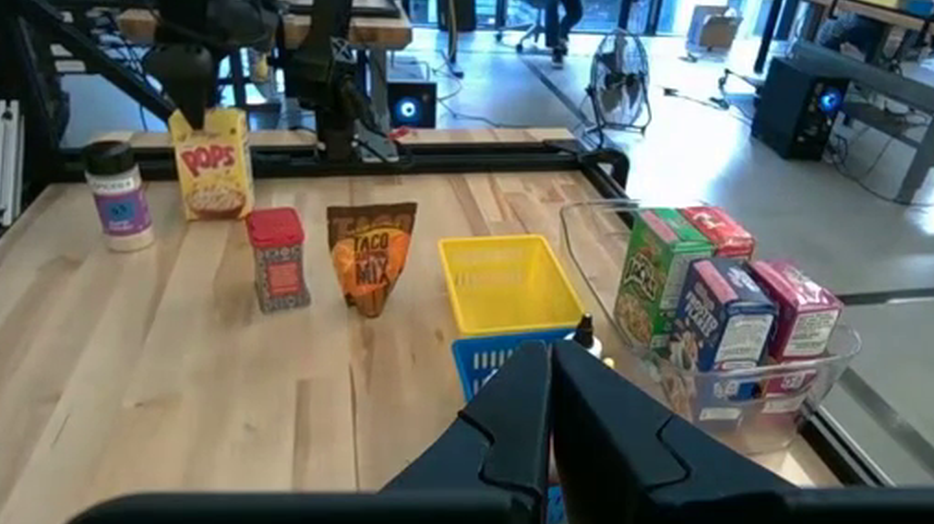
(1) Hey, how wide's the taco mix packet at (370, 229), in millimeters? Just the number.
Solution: 68
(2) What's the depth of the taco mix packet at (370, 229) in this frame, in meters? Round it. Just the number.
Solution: 0.55
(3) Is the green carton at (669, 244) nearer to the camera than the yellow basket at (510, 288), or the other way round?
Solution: green carton
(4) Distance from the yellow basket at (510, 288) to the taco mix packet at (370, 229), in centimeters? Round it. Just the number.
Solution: 16
